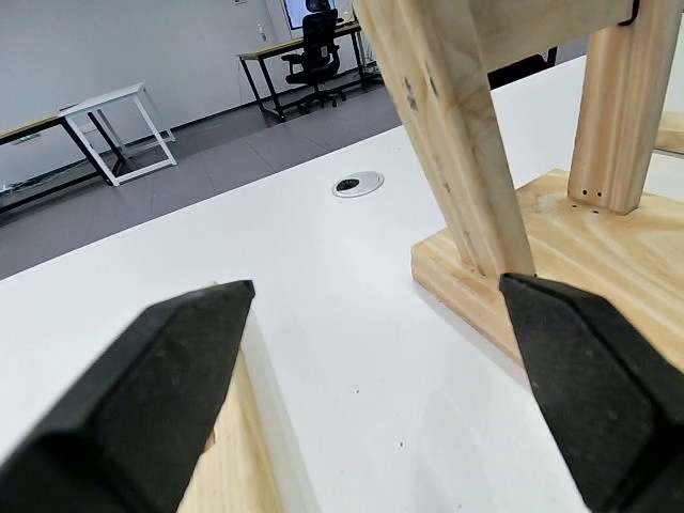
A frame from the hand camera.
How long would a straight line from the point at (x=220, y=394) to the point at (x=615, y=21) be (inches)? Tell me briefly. Between the point at (x=220, y=394) and the point at (x=615, y=21), the distance is 9.5 in.
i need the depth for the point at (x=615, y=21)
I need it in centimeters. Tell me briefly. The range from the camera to the point at (x=615, y=21) is 15.9 cm.
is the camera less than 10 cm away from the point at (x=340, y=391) no
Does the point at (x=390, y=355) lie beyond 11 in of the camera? no
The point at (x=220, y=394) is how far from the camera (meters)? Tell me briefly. The camera is separated from the point at (x=220, y=394) by 0.079 m.
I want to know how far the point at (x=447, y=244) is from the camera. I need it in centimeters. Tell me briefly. Measured from the camera, the point at (x=447, y=244) is 23.9 cm away.
